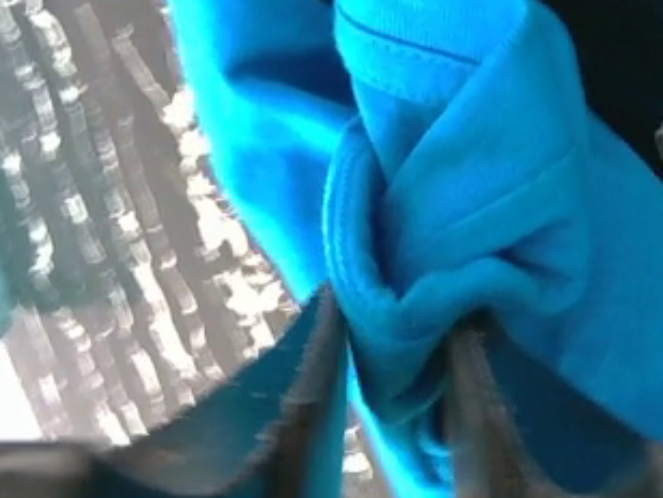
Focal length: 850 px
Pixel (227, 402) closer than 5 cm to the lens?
no
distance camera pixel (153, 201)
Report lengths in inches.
about 15.6 in
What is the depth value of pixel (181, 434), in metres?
about 0.083 m
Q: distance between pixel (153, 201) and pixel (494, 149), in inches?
about 11.5 in
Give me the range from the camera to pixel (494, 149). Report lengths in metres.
about 0.125 m
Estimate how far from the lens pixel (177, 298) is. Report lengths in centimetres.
about 42.3 cm
